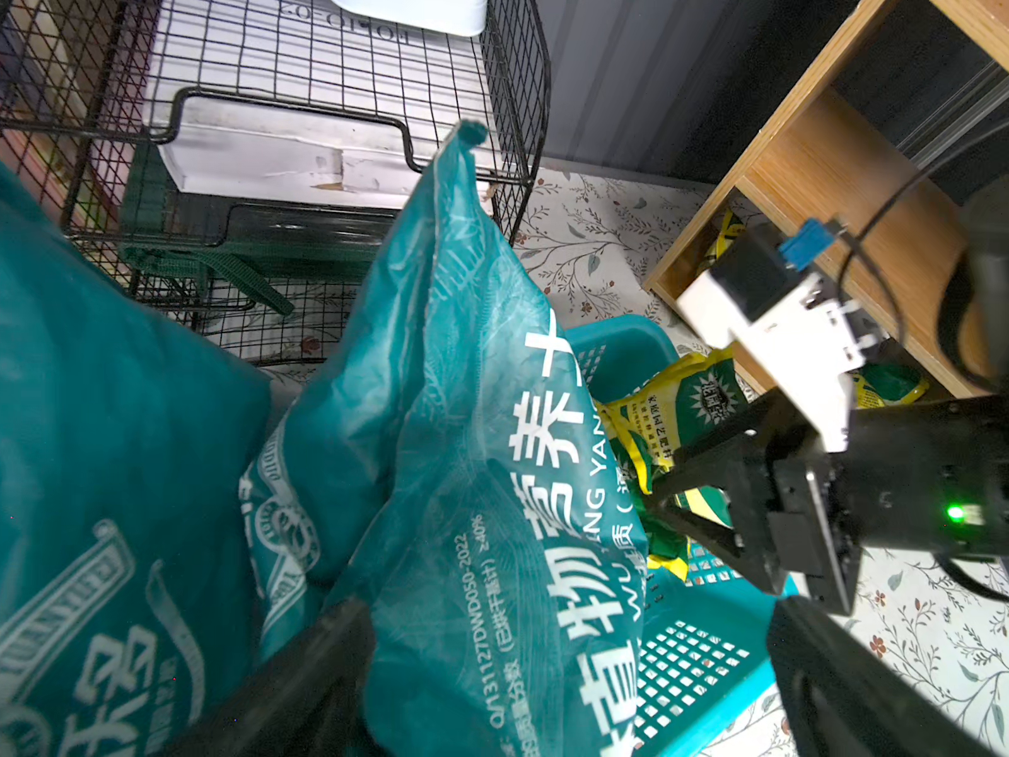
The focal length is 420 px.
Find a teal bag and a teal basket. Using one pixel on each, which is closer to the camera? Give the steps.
Teal bag: pixel (437, 495), depth ≈ 14.7 cm
Teal basket: pixel (706, 666), depth ≈ 29.7 cm
Comparison: 14.7 < 29.7
Answer: teal bag
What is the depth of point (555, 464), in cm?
17.5
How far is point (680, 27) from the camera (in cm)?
46.2
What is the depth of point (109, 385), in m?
0.087
